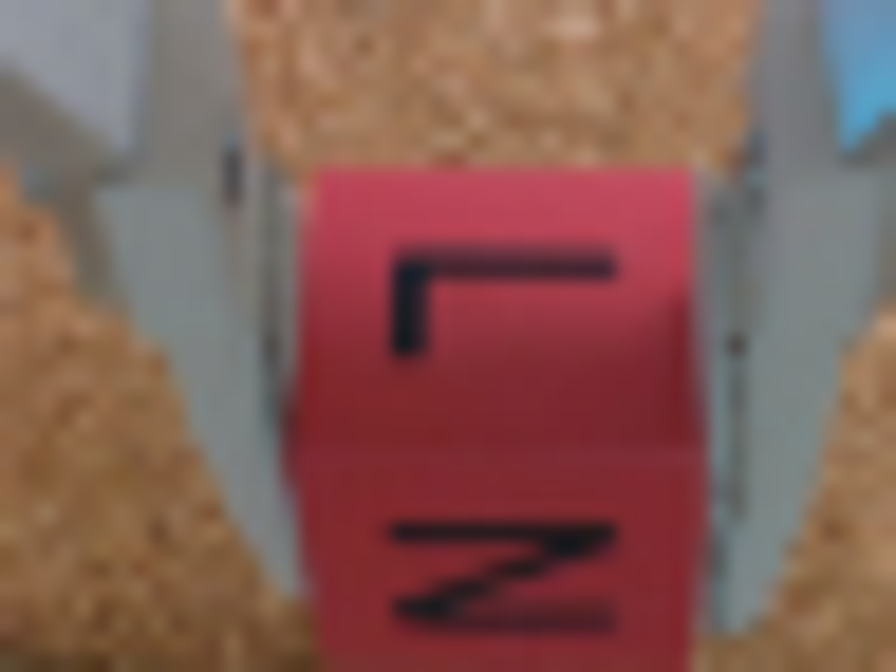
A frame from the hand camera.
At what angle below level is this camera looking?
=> Approximately 52°.
